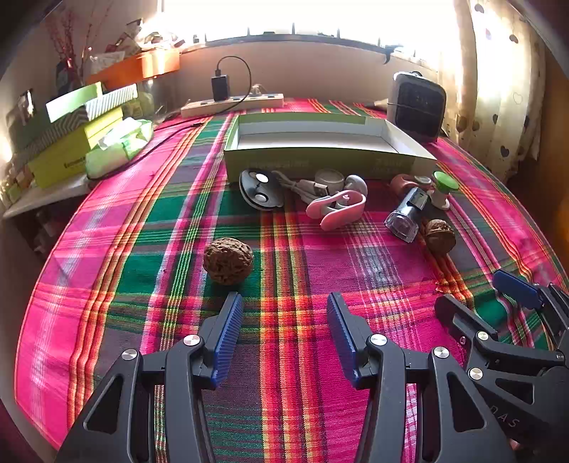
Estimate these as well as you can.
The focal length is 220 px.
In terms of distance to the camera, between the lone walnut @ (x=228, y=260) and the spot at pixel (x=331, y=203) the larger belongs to the spot at pixel (x=331, y=203).
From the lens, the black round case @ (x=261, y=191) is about 177 mm away.
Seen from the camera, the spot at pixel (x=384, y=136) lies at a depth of 307 mm.
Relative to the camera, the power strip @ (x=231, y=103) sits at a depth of 429 mm.
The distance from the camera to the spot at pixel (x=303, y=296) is 130 mm.
